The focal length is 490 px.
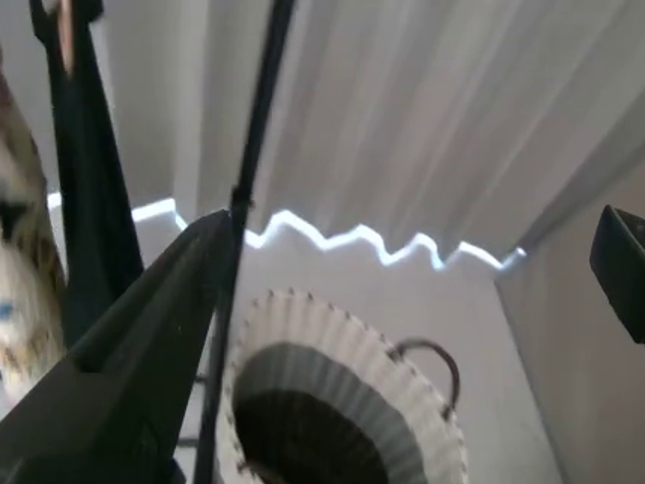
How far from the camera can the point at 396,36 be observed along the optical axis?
1.025 metres

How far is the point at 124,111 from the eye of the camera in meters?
1.199

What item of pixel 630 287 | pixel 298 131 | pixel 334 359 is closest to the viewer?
pixel 630 287

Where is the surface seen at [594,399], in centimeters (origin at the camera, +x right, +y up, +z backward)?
(73.1, -42.3, -123.6)

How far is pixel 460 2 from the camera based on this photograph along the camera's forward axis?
0.986 meters

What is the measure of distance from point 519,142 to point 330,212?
583 mm

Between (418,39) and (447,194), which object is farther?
(447,194)

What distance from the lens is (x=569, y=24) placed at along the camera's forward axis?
3.335ft

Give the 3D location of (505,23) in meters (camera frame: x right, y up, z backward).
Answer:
(0.402, 0.479, -1.018)

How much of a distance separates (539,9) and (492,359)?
972 millimetres

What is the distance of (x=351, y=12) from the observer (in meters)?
0.984

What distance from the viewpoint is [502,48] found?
3.495 ft

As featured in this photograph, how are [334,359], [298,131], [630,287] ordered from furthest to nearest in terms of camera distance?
1. [298,131]
2. [334,359]
3. [630,287]

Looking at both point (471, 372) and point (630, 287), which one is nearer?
point (630, 287)

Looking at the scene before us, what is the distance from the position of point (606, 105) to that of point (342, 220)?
0.805 metres

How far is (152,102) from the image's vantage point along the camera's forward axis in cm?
119.2

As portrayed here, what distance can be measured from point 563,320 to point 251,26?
116.2cm

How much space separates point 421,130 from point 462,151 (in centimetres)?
14.1

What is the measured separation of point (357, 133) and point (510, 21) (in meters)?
0.438

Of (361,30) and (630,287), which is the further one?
(361,30)

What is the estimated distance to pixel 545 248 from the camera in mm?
1521

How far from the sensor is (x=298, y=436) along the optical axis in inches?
42.10

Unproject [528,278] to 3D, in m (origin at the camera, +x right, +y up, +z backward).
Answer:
(0.692, -0.123, -1.567)
